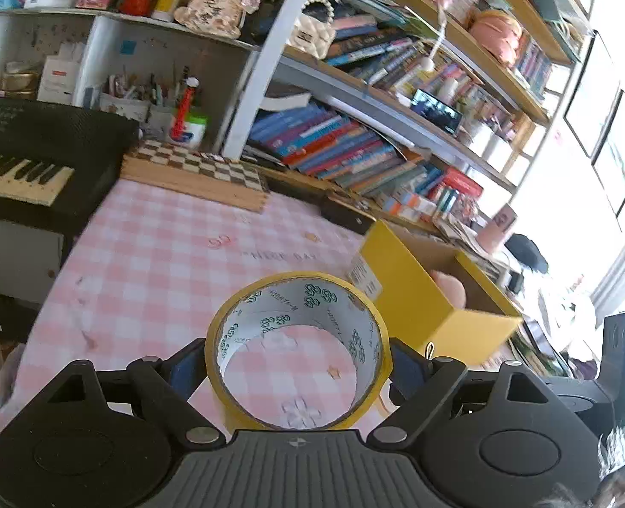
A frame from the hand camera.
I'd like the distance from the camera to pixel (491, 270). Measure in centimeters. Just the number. 86.7
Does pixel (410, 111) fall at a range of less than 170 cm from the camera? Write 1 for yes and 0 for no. 1
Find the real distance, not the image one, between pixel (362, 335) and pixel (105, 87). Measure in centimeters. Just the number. 87.5
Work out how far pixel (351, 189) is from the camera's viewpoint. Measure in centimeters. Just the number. 90.8
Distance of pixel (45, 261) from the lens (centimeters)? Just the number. 71.5
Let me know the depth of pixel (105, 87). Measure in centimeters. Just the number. 62.2
